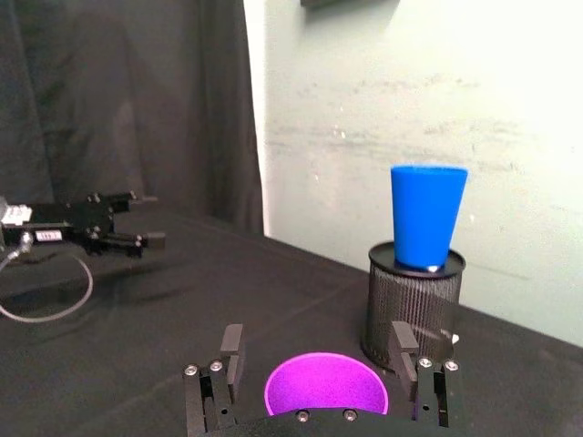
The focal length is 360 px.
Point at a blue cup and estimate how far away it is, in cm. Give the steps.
Pixel: (428, 193)
Edges: (393, 218), (455, 218)
Size in pixels = 455 - 393 = 62 px
Real size ≈ 4.9 cm
Depth = focal length · real size / size in pixels = 360 · 4.9 / 62 = 28.5 cm
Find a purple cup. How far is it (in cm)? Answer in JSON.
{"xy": [319, 380], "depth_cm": 21.3}
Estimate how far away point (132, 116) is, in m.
0.832
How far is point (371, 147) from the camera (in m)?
0.812
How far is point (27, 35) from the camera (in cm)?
68.9
